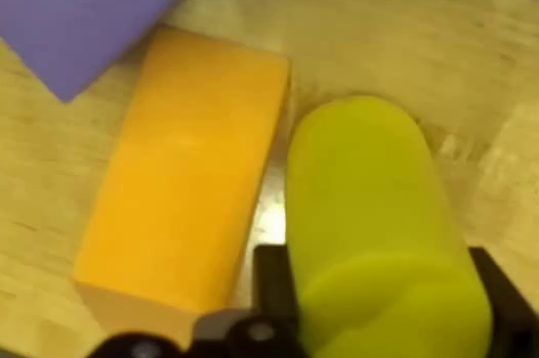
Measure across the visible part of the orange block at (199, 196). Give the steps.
Real size ≈ 3.6 cm
Edges: (105, 171), (255, 212)
Size in pixels = √((255 - 105)² + (212 - 171)²) = 156 px
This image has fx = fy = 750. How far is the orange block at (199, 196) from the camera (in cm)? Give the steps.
Distance from the camera = focal length × real size / size in pixels = 750 × 3.6 / 156 = 17.3 cm
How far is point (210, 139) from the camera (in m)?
0.178
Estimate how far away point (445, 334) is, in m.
0.138
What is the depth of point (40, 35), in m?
0.170
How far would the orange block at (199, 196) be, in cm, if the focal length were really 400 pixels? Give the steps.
Distance from the camera = focal length × real size / size in pixels = 400 × 3.6 / 156 = 9.2 cm
